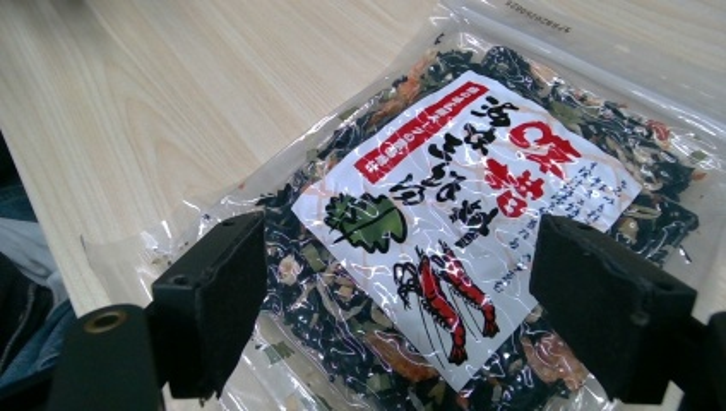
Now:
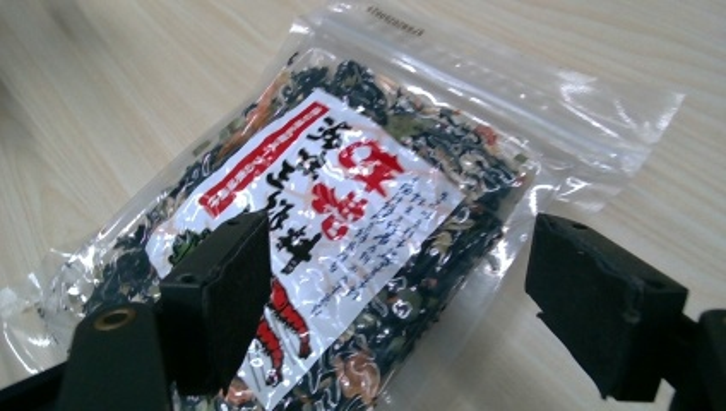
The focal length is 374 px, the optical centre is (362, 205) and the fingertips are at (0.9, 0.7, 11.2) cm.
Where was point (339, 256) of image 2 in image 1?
[520, 233]
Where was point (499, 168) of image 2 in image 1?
[674, 163]
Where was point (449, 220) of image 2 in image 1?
[633, 207]
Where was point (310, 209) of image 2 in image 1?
[484, 183]
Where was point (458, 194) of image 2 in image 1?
[635, 183]
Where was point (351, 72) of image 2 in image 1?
[504, 58]
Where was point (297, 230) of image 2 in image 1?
[471, 203]
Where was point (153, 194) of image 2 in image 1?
[299, 154]
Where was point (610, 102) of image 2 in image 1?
out of view
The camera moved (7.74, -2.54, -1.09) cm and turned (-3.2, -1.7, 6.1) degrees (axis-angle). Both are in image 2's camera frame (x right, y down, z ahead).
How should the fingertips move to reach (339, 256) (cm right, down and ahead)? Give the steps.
Match in image 1: (520, 233)
Lens distortion: small
With the camera's turn undone = (520, 233) rotated by (3.2, 1.7, -6.1) degrees = (534, 195)
Parallax in x = 534 - 339 = 195 px
Pixels from centre = 534 - 362 = 172 px
Depth = (focal length * move right - pixels from centre * move ahead) / parallax = (374 * 7.74 - 172 * (-1.09)) / 195 = (2894.76 - (-187.48)) / 195 = 3082.24 / 195 = 15.8 cm
Right of the camera = (x - centre x) * depth / focal length = (339 - 362) * 15.8 / 374 = -1.0 cm
Down from the camera = (y - centre y) * depth / focal length = (256 - 205) * 15.8 / 374 = 2.2 cm
From the fingertips = (right, down, depth) - fingertips = (-1.0, 2.2, 15.8) - (0.9, 0.7, 11.2) = (-1.9, 1.5, 4.6) cm
Between the fingers? no
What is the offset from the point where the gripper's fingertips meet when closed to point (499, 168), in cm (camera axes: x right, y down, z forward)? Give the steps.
Match in image 1: (674, 163)
Lens distortion: small
With the camera's turn undone = (674, 163) rotated by (3.2, 1.7, -6.1) degrees = (689, 105)
Parallax in x = 689 - 499 = 190 px
Pixels from centre = 689 - 362 = 327 px
Depth = (focal length * move right - pixels from centre * move ahead) / parallax = (374 * 7.74 - 327 * (-1.09)) / 190 = (2894.76 - (-356.43)) / 190 = 3251.19 / 190 = 17.1 cm
Right of the camera = (x - centre x) * depth / focal length = (499 - 362) * 17.1 / 374 = 6.3 cm
Down from the camera = (y - centre y) * depth / focal length = (168 - 205) * 17.1 / 374 = -1.7 cm
From the fingertips = (right, down, depth) - fingertips = (6.3, -1.7, 17.1) - (0.9, 0.7, 11.2) = (5.4, -2.4, 5.9) cm
Between the fingers? no
